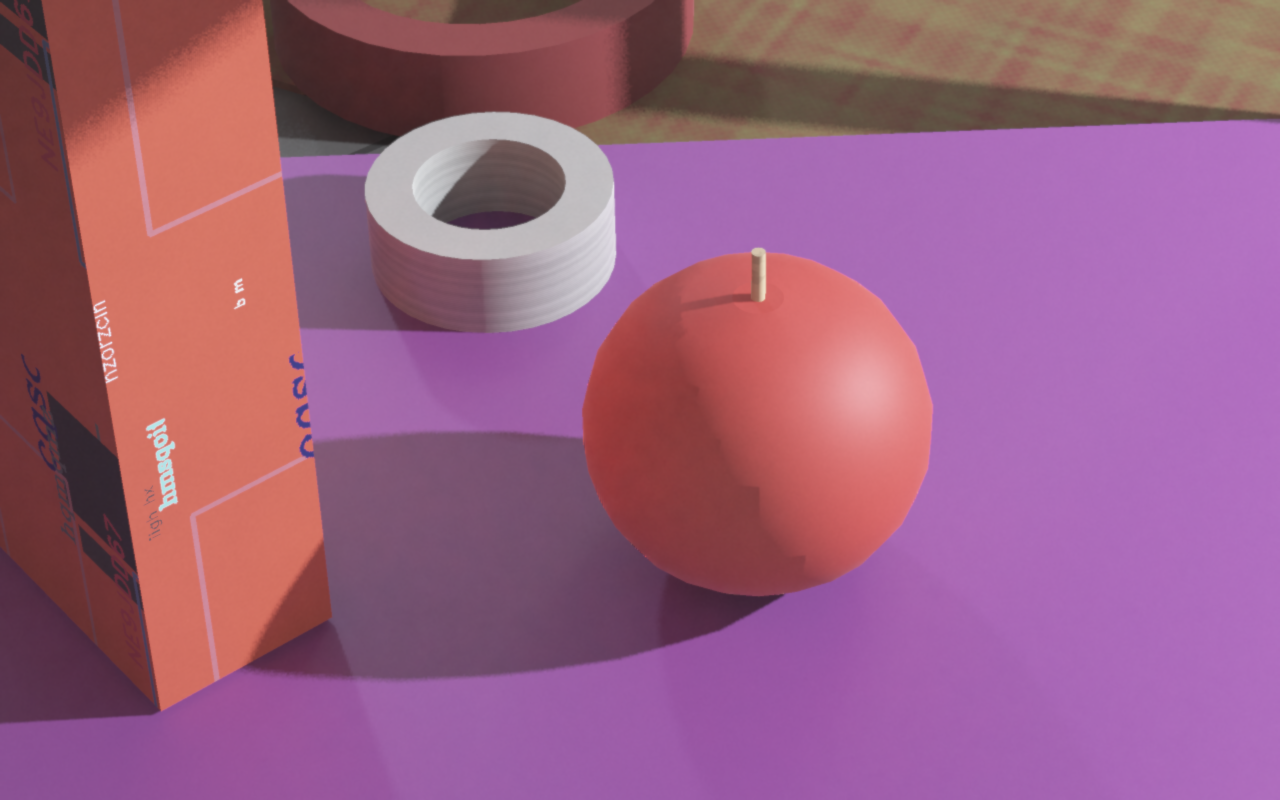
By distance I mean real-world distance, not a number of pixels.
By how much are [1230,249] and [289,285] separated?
0.745 feet

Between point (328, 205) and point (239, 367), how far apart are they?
15.3cm

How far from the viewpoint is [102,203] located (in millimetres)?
485

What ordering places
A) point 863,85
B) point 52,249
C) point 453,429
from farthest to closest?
point 863,85 → point 453,429 → point 52,249

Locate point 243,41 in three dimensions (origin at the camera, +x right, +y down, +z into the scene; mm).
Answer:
(-62, -56, 487)

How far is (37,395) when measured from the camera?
0.53m

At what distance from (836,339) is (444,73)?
18.3cm

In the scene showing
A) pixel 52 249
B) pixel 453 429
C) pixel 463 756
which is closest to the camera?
pixel 52 249

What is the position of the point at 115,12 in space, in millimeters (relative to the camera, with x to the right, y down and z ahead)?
(-79, -59, 468)

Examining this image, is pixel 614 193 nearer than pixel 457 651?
No

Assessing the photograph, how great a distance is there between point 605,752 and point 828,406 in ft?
0.24

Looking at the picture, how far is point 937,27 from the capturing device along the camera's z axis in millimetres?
742

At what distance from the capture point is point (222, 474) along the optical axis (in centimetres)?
53.4

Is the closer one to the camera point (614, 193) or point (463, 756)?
point (463, 756)

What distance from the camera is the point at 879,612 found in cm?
57.2

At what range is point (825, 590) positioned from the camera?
57.7 cm

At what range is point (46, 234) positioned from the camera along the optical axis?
498mm

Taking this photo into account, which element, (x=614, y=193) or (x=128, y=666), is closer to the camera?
(x=128, y=666)

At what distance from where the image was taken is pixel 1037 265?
651 mm

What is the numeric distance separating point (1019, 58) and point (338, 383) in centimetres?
20.0

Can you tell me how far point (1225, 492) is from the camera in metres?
0.59

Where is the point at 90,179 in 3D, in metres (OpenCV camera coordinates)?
(-0.085, -0.034, 0.481)

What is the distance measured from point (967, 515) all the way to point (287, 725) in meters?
0.14
